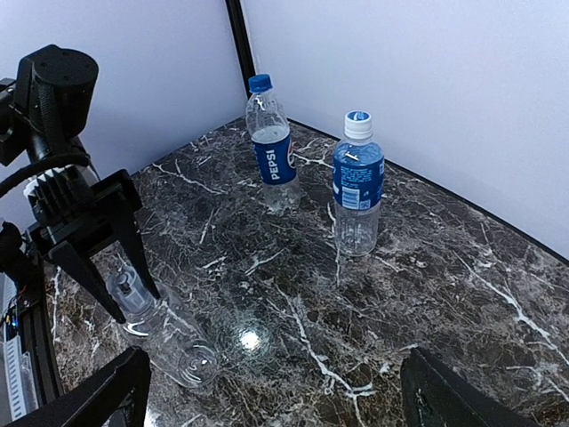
Query: Placing cropped thumbnails of the blue-labelled bottle @ (358,156) and the blue cap @ (260,84) side by side in their original left-to-right order, which would be at the left end, the blue-labelled bottle @ (358,156) or the blue cap @ (260,84)?
(A) the blue-labelled bottle
(B) the blue cap
Result: (B)
Query: Someone named the side of the blue-labelled bottle @ (358,156) that the blue cap @ (260,84) is on and got it wrong. Which side did they name, right or left?
(A) right
(B) left
Result: (A)
